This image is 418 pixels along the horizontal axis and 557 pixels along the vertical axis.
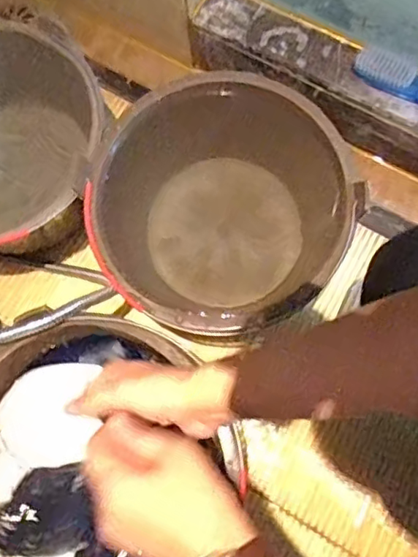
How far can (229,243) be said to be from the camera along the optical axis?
71.9 centimetres

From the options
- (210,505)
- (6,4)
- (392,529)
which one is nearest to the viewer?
(210,505)

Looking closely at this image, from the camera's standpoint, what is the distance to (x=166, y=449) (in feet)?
1.35

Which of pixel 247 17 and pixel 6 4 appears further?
pixel 6 4

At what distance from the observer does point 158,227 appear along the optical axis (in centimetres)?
72.9

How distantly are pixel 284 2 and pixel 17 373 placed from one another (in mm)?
556

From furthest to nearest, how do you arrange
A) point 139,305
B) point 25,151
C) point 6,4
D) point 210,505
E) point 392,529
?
point 6,4
point 25,151
point 392,529
point 139,305
point 210,505

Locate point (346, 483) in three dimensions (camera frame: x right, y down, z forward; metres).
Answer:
(0.160, 0.233, 0.695)

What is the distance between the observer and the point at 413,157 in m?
0.73

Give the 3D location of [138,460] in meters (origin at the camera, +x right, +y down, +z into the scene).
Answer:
(-0.047, 0.120, 0.406)

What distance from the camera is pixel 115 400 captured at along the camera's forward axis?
47.7cm

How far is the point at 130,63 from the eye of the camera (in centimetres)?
90.4

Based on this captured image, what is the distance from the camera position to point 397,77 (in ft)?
2.22

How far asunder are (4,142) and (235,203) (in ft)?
1.04

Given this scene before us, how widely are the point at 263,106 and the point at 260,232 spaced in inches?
6.30

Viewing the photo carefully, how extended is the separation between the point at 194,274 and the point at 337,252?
208mm

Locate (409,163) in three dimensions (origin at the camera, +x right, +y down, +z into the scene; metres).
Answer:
(0.270, -0.156, 0.748)

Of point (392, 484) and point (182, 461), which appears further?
point (392, 484)

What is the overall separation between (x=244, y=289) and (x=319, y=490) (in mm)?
246

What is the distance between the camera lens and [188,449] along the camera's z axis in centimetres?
41.3

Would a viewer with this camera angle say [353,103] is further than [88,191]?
Yes

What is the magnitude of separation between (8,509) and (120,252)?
0.29 m

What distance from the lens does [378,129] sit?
72.1cm
